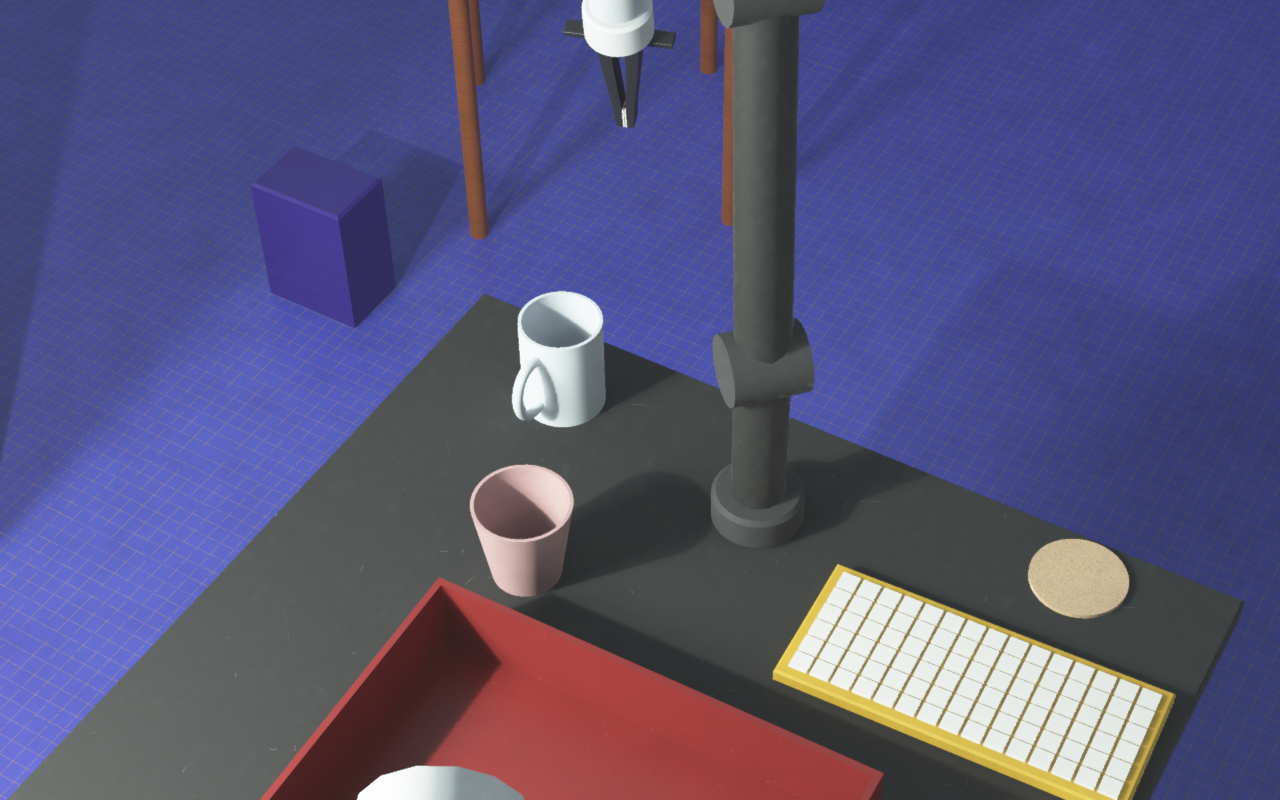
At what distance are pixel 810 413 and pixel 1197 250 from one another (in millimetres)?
677

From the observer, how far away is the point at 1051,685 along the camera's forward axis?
1.697 meters

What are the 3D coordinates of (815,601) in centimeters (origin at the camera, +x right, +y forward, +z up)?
(14.9, 176.8, -17.1)

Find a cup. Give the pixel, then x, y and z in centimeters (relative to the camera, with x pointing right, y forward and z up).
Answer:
(523, 516), at (-10.1, 181.2, -10.1)

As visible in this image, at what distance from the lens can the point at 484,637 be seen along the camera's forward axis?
172.5 cm

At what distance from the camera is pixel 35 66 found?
3449 millimetres

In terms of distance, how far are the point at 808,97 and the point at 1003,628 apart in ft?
5.761

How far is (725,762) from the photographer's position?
1.662m

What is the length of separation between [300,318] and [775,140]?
158.8 centimetres

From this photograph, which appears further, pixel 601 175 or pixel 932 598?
pixel 601 175

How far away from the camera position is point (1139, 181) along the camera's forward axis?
3.203 m

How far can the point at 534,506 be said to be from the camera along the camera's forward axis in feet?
5.918

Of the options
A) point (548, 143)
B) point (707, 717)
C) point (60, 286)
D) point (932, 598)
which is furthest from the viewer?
point (548, 143)

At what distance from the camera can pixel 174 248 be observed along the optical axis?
3.125 meters

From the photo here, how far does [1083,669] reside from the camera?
67.25 inches

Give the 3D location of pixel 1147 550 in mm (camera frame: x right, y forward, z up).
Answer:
(654, 2685, -194)

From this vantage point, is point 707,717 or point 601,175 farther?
point 601,175

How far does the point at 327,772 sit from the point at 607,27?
716mm

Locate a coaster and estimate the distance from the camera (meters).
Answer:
[1078, 578], 1.792 meters
